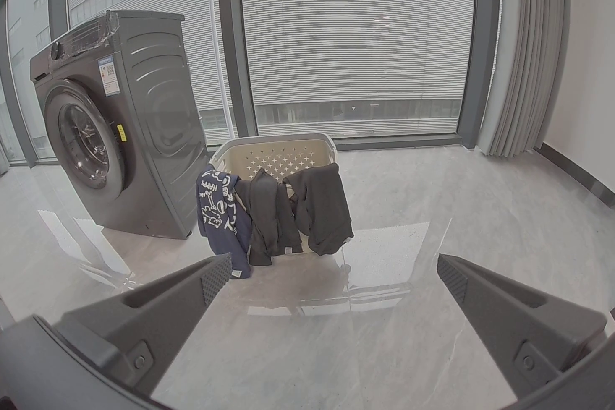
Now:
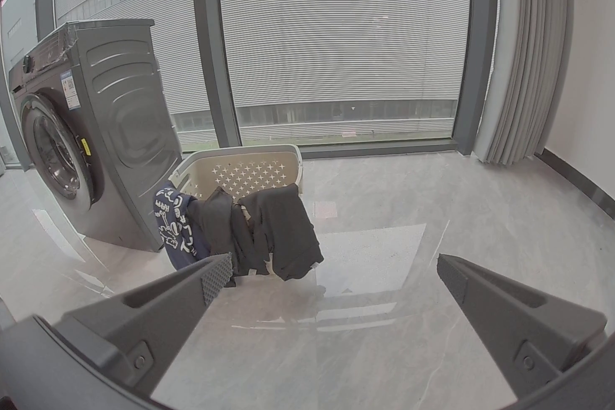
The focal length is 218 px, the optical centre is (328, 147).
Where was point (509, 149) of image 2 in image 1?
[510, 143]
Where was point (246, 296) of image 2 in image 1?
[280, 274]
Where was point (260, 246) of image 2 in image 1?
[301, 222]
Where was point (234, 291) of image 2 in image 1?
[268, 270]
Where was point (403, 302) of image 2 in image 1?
[425, 274]
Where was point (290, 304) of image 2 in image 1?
[323, 279]
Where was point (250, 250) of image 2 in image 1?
[290, 227]
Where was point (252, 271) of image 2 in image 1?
[287, 249]
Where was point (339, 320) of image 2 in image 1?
[369, 291]
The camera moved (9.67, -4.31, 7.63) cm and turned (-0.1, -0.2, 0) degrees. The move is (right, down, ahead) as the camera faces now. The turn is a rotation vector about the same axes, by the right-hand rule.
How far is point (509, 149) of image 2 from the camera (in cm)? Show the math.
Match in image 1: (510, 143)
Lens distortion: too large to triangulate
Depth ≈ 105.8 cm
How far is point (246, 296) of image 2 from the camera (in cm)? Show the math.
Match in image 1: (280, 274)
Lens distortion: too large to triangulate
Depth ≈ 56.4 cm
